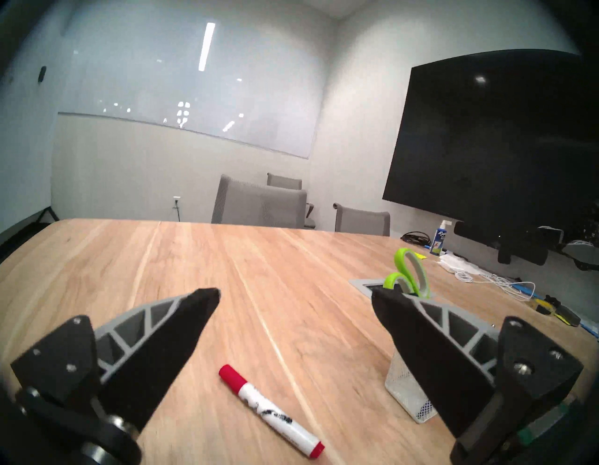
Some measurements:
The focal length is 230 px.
So which is further, the spot at pixel (x=185, y=285) or the spot at pixel (x=183, y=48)? Reply in plain English. Answer: Comparing how far the spot at pixel (x=185, y=285) and the spot at pixel (x=183, y=48) are from the camera, the farther is the spot at pixel (x=183, y=48).
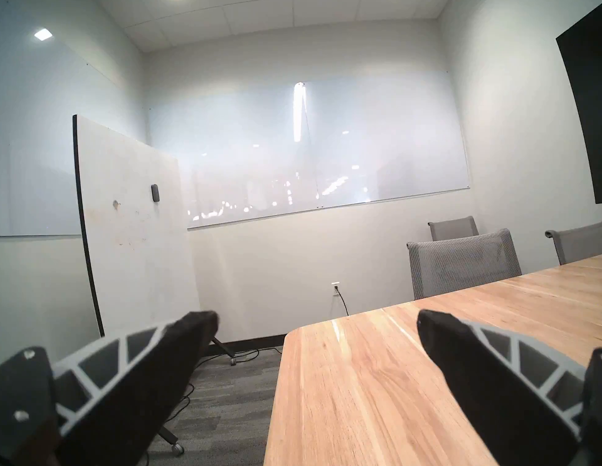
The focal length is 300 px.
So which is further, the spot at pixel (x=150, y=174) or the spot at pixel (x=186, y=18)? Reply in plain English. Answer: Comparing how far the spot at pixel (x=150, y=174) and the spot at pixel (x=186, y=18) are from the camera, the farther is the spot at pixel (x=186, y=18).
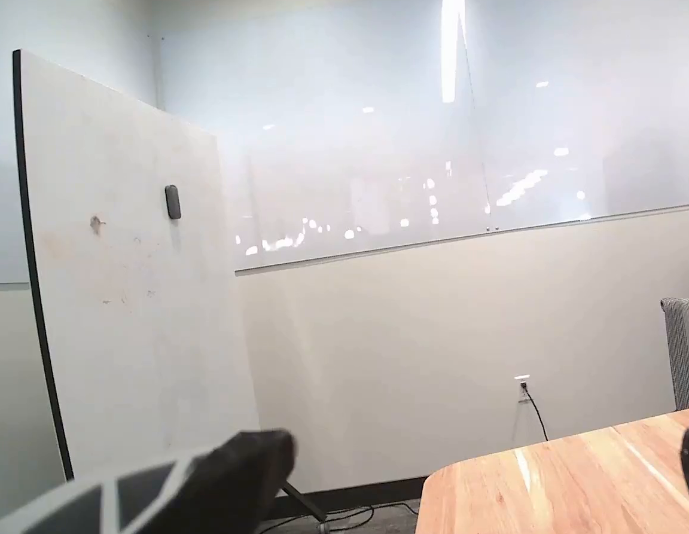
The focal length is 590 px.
So which is further, the spot at pixel (x=119, y=437) or the spot at pixel (x=643, y=390)? Reply in plain English. Answer: Comparing how far the spot at pixel (x=119, y=437) and the spot at pixel (x=643, y=390) are from the camera, the farther is the spot at pixel (x=643, y=390).
